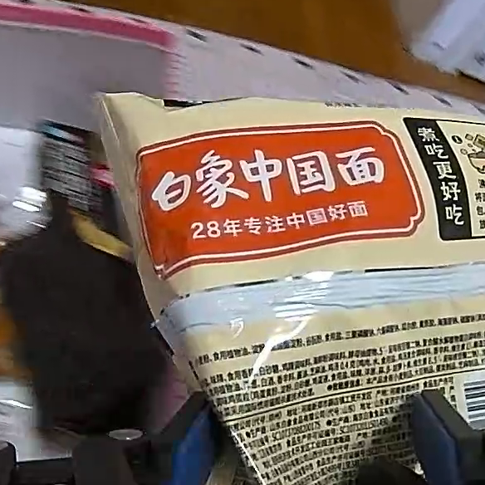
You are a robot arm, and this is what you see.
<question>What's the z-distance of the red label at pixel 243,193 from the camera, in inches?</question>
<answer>6.1</answer>
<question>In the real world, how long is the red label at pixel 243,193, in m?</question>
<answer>0.074</answer>
